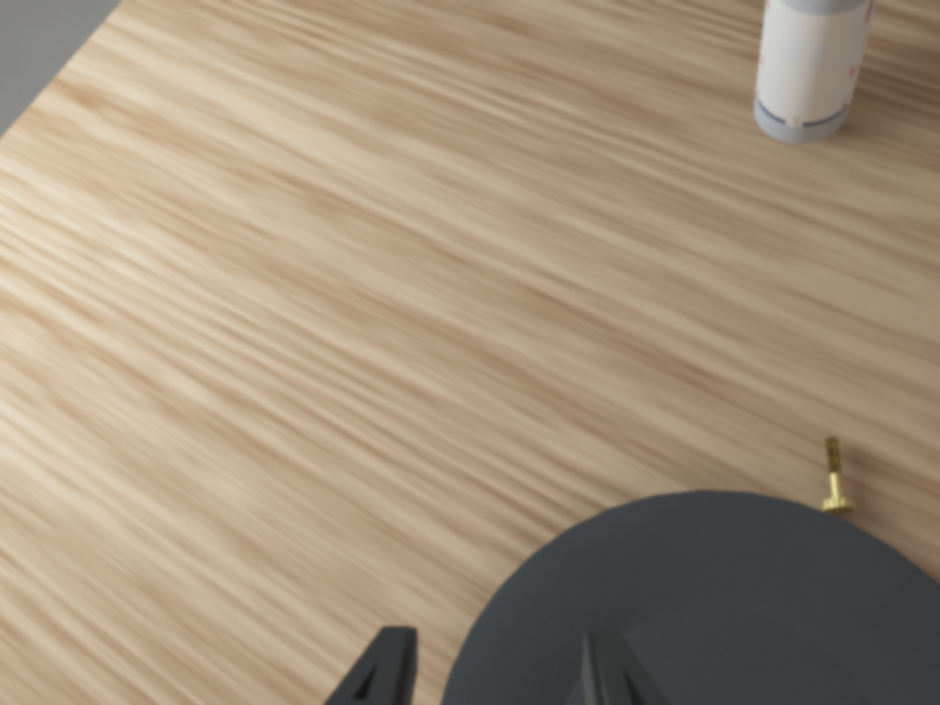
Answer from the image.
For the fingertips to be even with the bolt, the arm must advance 0.28 m.
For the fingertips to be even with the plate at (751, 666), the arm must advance 0.23 m.
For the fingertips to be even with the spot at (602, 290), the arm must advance 0.38 m.
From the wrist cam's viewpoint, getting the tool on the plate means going down.
